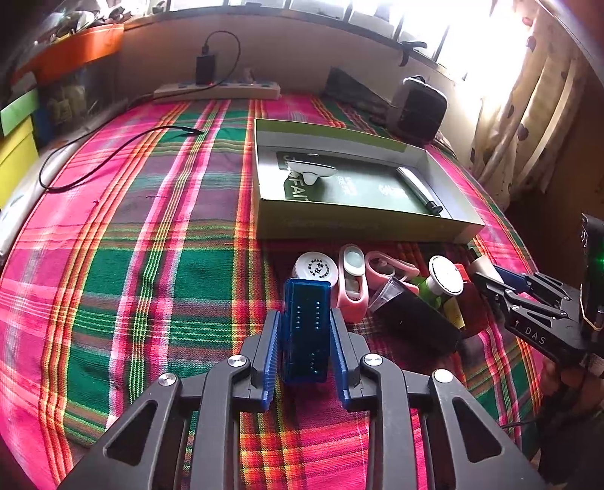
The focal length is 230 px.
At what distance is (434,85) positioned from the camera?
0.449 metres

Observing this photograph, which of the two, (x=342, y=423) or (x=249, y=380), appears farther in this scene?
(x=342, y=423)

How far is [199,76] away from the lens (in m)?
0.320

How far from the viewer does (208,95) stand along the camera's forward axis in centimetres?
34.1

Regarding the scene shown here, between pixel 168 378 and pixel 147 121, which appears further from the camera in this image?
pixel 147 121

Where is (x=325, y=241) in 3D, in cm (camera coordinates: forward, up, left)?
(17.3, 1.1, -1.8)

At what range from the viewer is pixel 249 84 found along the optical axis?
36.5 cm

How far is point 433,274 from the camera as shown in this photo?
0.456 ft

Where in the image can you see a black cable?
[112, 156]

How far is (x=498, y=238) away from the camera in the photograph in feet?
0.874

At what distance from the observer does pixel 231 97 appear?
357 millimetres

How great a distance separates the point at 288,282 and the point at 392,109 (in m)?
0.432

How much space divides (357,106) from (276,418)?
23.29 inches

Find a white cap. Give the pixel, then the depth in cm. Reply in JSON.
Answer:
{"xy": [315, 268], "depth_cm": 13.7}

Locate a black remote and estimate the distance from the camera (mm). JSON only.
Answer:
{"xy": [419, 320], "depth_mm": 123}

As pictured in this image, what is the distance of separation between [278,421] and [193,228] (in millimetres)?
138

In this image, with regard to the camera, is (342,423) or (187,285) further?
(187,285)

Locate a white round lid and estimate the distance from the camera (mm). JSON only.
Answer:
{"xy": [446, 279], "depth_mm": 139}

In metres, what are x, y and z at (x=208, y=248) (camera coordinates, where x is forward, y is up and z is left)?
(0.151, 0.005, 0.063)

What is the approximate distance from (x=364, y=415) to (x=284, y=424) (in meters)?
0.045

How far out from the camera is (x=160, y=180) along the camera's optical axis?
182mm
